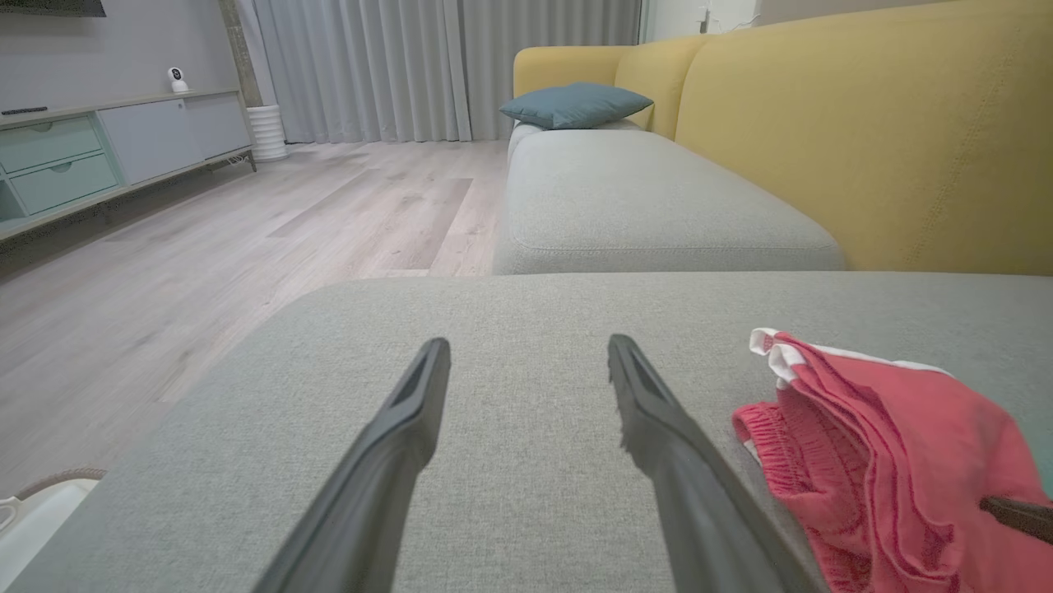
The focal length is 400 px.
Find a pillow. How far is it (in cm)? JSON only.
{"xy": [579, 105], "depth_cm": 155.9}
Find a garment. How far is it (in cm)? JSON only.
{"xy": [886, 445], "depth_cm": 15.5}
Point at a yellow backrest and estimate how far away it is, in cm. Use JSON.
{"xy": [875, 112], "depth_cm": 60.9}
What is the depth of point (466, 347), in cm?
32.7
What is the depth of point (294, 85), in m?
3.34
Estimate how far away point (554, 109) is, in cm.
155.4
